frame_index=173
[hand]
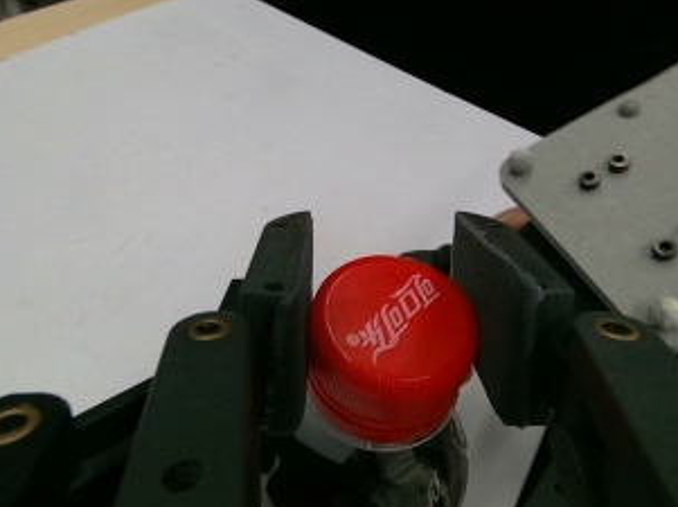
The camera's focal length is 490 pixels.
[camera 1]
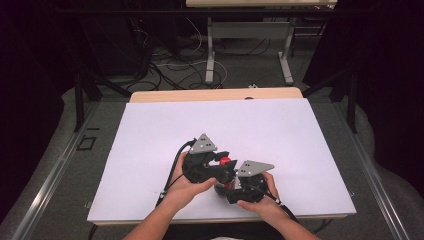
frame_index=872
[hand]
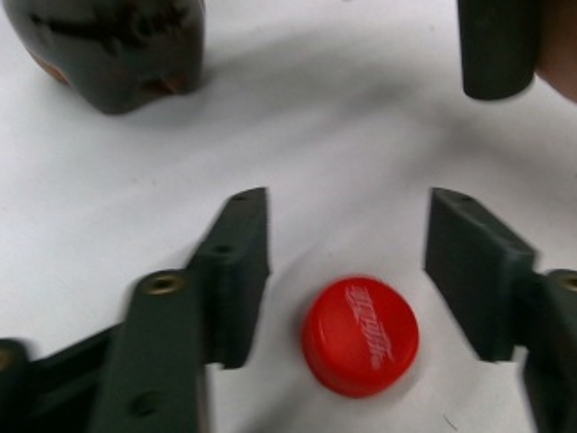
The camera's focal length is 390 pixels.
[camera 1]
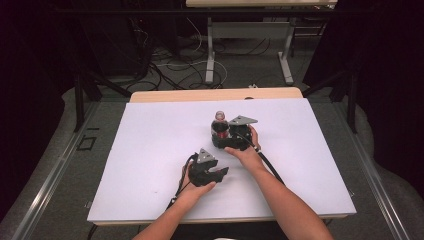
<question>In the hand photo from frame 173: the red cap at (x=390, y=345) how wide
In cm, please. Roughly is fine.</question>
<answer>3 cm.</answer>
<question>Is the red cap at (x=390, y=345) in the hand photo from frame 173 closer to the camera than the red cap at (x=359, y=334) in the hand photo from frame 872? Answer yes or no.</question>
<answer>Yes.</answer>
